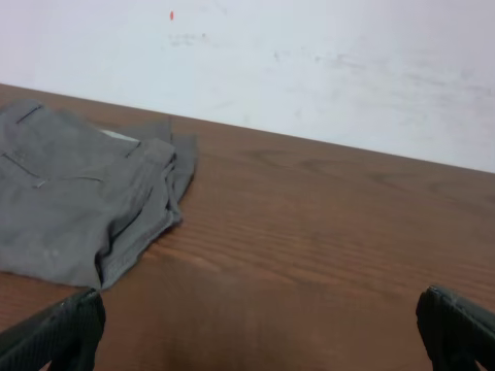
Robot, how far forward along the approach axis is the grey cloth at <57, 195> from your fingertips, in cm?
Close to 23.4 cm.
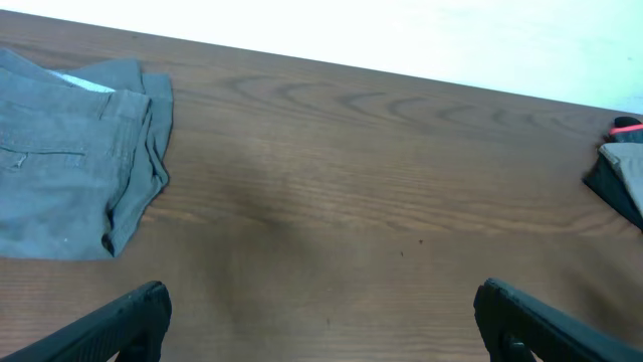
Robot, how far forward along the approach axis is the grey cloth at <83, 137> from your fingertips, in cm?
Close to 30.8 cm.
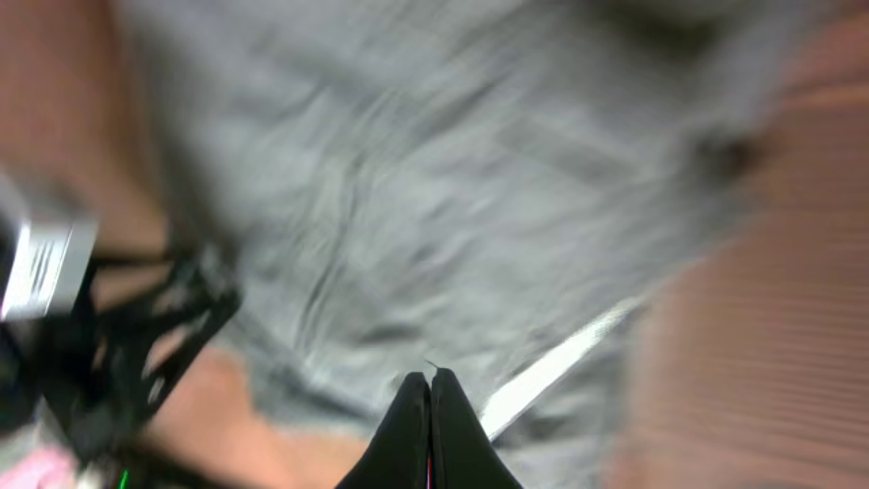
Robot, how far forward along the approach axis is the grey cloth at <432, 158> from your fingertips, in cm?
Close to 12.2 cm.
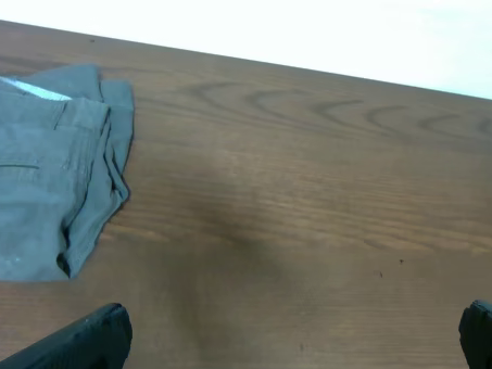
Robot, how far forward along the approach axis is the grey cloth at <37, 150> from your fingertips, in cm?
Close to 30.6 cm.
